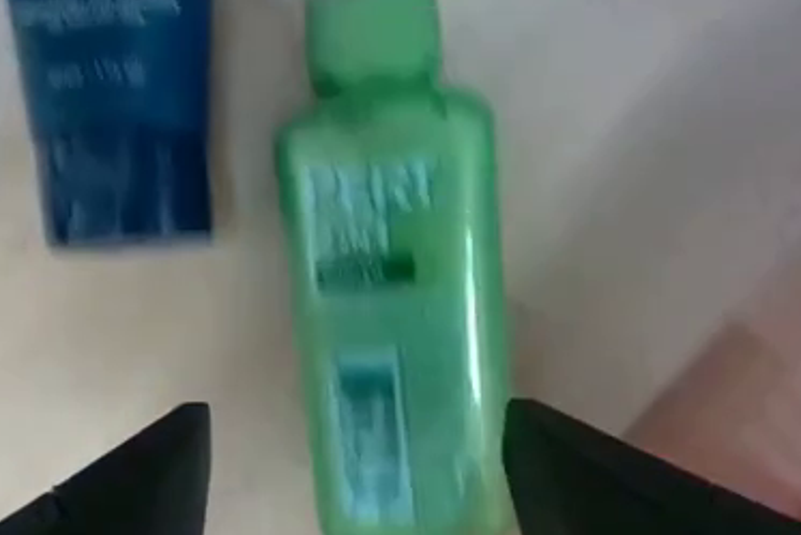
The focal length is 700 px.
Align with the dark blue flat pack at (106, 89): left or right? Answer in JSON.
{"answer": "left"}

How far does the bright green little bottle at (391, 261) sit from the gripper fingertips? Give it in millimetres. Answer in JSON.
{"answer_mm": 30}

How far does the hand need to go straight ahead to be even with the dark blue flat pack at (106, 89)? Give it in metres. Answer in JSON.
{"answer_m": 0.023}

